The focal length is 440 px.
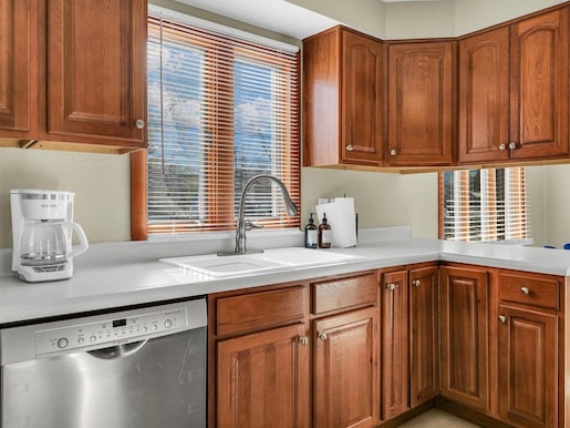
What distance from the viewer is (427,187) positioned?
3.35 m

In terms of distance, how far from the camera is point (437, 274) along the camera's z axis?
240 centimetres

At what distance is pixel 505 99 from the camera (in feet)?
8.33

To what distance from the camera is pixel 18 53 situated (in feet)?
4.69

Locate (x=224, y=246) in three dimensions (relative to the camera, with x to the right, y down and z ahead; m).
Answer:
(-0.32, 0.17, 2.31)

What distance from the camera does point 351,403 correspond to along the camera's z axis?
203 centimetres

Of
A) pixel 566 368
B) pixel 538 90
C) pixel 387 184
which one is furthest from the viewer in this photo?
pixel 387 184

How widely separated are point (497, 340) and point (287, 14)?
1.99 m

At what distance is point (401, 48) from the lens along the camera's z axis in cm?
272

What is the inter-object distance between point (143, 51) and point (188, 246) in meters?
0.94

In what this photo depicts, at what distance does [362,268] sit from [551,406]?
102cm

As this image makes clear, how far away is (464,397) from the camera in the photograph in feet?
7.61

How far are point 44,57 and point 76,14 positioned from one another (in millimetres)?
200

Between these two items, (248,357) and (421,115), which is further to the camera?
(421,115)

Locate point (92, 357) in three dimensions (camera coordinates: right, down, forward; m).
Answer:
(-0.57, 0.42, 1.29)

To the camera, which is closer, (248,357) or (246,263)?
(248,357)

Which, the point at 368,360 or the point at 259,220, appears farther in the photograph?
the point at 259,220

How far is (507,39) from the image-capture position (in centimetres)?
252

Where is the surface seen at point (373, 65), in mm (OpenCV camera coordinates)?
(540, -902, 2649)

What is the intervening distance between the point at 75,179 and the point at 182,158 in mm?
530

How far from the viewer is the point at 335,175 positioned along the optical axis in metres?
2.87

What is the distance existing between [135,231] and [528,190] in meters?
4.89

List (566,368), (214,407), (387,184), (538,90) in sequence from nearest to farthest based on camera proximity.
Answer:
(214,407) < (566,368) < (538,90) < (387,184)
